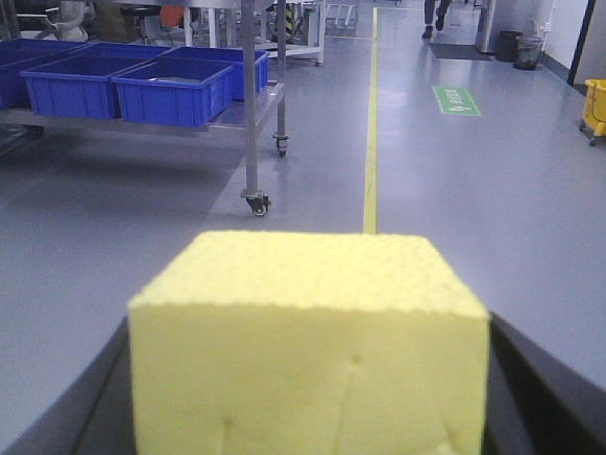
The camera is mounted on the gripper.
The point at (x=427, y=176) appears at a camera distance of 253.7 cm.
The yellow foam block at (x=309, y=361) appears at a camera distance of 7.3 cm.
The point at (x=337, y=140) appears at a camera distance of 293.8 cm.
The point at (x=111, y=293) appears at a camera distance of 166.7 cm.
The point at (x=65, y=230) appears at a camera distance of 200.8 cm.
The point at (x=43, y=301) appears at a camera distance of 162.8 cm.
